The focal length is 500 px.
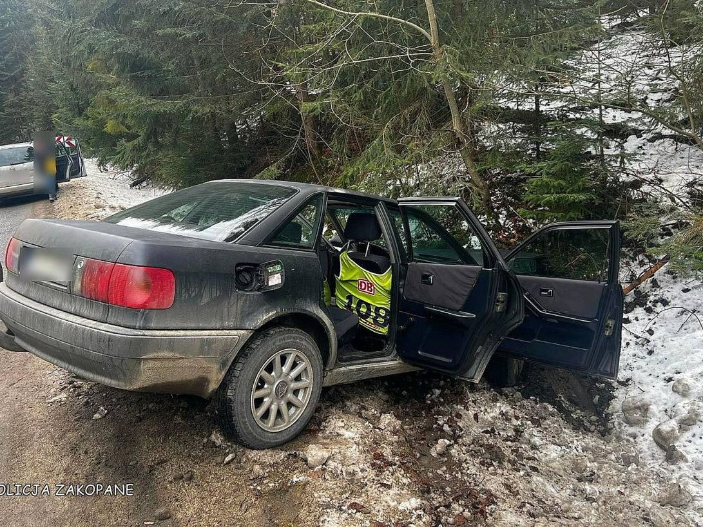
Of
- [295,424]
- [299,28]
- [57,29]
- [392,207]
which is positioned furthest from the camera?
[57,29]

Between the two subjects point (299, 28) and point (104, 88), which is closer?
point (299, 28)

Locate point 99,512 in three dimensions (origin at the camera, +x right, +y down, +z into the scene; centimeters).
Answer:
(-129, 128, 257)

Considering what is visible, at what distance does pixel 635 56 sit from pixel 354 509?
7.49 metres

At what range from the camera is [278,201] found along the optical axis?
3267 millimetres

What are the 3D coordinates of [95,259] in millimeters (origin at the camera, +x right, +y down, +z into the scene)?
(-1333, -18, 2612)

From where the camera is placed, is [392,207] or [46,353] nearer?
[46,353]

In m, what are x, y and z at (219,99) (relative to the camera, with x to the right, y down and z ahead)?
(-2.68, -3.33, 10.13)

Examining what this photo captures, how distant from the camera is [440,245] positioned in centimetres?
406

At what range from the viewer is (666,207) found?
6280 millimetres

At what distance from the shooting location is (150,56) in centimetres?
1011

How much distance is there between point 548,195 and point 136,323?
15.6ft

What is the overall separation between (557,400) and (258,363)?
9.93ft

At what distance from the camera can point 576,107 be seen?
6266mm

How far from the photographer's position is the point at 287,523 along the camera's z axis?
8.39 ft

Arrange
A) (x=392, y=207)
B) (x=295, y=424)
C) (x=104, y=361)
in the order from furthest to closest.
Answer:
(x=392, y=207)
(x=295, y=424)
(x=104, y=361)

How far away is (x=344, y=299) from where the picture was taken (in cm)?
379

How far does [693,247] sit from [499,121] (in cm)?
347

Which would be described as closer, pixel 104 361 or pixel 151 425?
pixel 104 361

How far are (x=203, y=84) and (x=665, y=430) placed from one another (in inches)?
385

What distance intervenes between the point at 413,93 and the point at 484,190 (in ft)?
5.83

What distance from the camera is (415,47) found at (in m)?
6.65

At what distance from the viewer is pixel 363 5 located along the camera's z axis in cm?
672
